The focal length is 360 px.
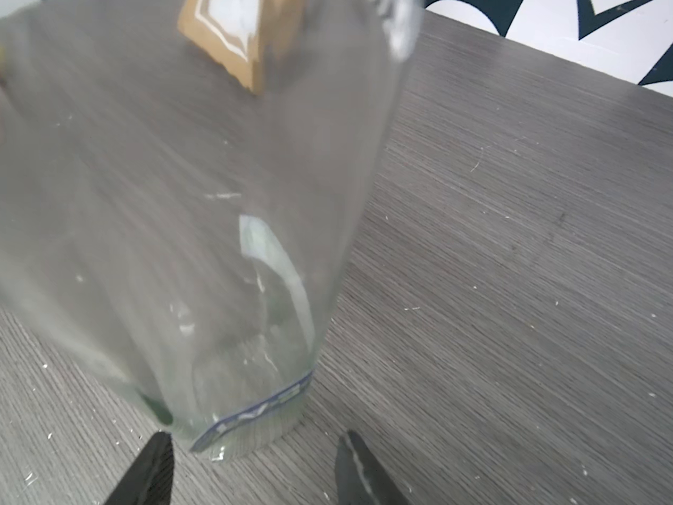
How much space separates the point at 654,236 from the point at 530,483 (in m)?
0.178

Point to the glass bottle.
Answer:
(155, 198)

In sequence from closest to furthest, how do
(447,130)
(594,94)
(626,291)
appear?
(626,291) < (447,130) < (594,94)

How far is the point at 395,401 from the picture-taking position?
19.1cm

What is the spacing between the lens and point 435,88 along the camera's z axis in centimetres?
35.0

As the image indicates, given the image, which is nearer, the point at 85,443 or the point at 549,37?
the point at 85,443

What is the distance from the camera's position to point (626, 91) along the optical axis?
37.0 centimetres

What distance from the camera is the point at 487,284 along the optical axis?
0.236 m

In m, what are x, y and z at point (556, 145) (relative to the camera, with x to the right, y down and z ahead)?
(0.166, -0.078, 0.317)

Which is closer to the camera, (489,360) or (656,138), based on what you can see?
(489,360)

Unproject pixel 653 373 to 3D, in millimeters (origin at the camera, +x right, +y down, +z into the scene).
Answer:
(155, 56, 219)

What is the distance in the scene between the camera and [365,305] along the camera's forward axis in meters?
0.217

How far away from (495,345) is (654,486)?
7.5 cm

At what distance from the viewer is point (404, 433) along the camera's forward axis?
0.603 ft

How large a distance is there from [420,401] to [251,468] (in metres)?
0.088

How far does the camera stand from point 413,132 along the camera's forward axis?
1.011 feet

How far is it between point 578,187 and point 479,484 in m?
0.208

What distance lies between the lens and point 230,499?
6.18 inches
